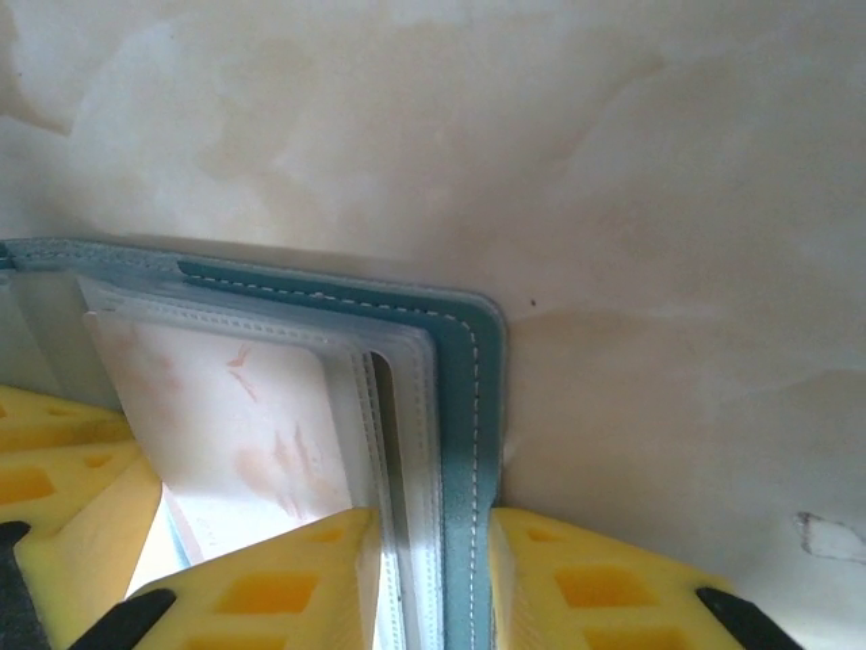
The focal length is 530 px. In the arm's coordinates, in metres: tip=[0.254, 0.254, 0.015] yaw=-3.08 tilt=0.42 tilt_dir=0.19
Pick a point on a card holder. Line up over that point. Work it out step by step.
Card holder: at (467, 393)
Where the gripper would land: (438, 528)
Offset right in the picture ≈ 0.004 m
Offset up in the picture ≈ 0.029 m
Picture right, in the arm's axes = (cos(yaw), sin(yaw)) = (cos(-3.08), sin(-3.08)) = (-0.998, -0.062)
Picture up, in the arm's axes = (-sin(yaw), cos(yaw)) = (0.062, -0.998)
Move = offset right · picture right + offset up · picture up = 0.004 · (-0.998, -0.062) + 0.029 · (0.062, -0.998) = (-0.002, -0.029) m
Target = tip + move = (0.254, 0.254) + (-0.002, -0.029) = (0.252, 0.225) m
Distance to move = √((-0.002)² + (-0.029)²) = 0.029 m
Already lined up (within 0.02 m)? 0.029 ≥ 0.02, so no
